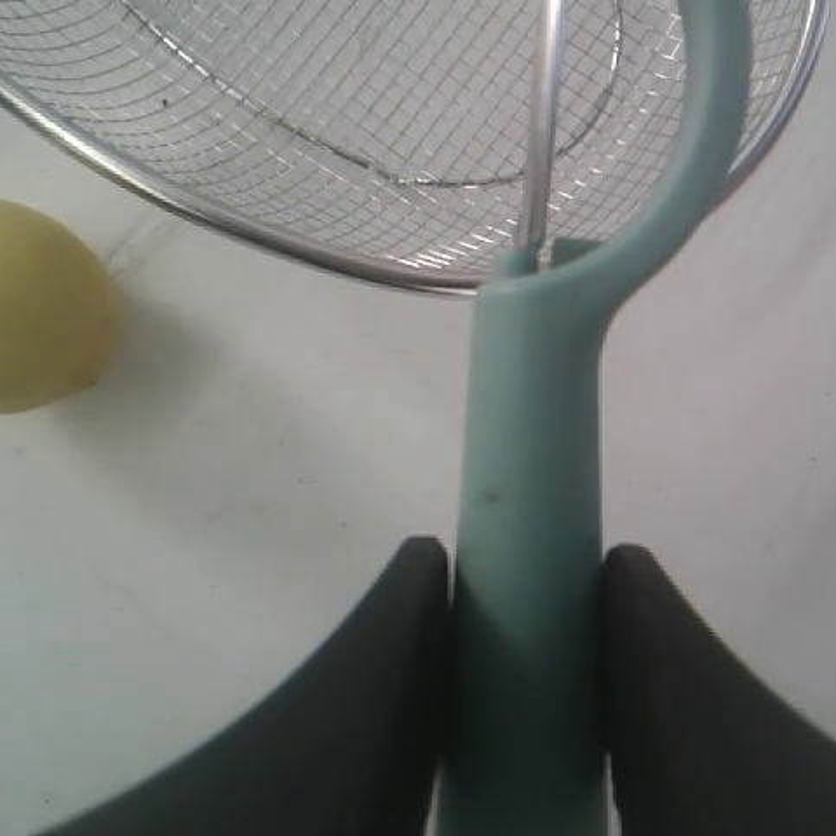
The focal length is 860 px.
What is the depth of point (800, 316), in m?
0.284
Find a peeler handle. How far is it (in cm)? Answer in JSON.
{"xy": [533, 523], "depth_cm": 10.9}
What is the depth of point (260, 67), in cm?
27.8
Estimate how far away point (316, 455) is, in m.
0.271
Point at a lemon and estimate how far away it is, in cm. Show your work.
Position in the image: (32, 305)
Opposite edges: (45, 215), (45, 404)
Span in the image = 404 - 215 = 189 px
Actual span ~ 5.2 cm
Depth = focal length * actual span / span in the image = 860 * 5.2 / 189 = 23.7 cm
